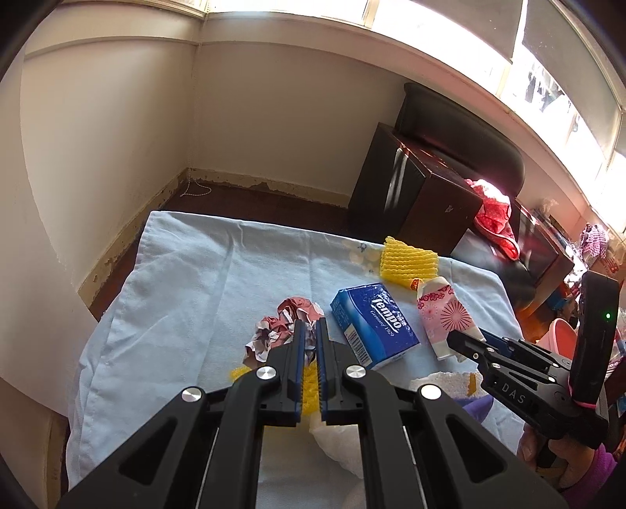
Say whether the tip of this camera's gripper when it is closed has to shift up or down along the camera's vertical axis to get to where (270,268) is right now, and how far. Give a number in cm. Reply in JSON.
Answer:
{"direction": "up", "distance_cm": 3.2}

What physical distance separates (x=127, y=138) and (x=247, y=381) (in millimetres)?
974

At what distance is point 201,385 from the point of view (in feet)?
0.481

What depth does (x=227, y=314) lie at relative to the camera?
19.6 centimetres

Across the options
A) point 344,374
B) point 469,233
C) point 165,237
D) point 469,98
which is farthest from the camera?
point 469,98

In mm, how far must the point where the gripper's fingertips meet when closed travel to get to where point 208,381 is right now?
92

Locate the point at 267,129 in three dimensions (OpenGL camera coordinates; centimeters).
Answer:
(-21.1, 67.3, -104.1)

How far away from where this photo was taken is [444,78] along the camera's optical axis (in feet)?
2.432

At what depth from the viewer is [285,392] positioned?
0.229 ft

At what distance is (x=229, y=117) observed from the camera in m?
0.984

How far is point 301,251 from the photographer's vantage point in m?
0.263

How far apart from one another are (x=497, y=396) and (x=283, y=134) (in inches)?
48.61

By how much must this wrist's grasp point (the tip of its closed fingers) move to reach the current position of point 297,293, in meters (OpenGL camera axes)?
(-0.012, 0.008, -0.100)

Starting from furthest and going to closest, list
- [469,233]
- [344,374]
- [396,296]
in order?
[469,233] > [396,296] > [344,374]

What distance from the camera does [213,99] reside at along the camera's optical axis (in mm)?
906

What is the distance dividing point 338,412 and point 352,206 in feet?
4.085

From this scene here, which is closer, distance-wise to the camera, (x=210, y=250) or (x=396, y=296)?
(x=210, y=250)

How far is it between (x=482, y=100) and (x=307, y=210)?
115.6cm

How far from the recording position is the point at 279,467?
4.67 inches

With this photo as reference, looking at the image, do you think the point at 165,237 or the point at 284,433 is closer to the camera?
the point at 284,433

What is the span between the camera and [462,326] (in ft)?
0.599

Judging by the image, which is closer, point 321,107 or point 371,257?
point 371,257

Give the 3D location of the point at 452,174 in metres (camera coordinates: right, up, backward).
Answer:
(0.407, 0.263, -0.569)

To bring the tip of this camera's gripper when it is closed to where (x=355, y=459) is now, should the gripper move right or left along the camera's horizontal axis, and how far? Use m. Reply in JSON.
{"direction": "right", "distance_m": 0.027}

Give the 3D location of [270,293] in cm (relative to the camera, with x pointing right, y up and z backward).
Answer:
(-3.8, -2.5, -22.3)

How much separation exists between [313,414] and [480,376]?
0.179 meters

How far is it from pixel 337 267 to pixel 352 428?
0.583 feet
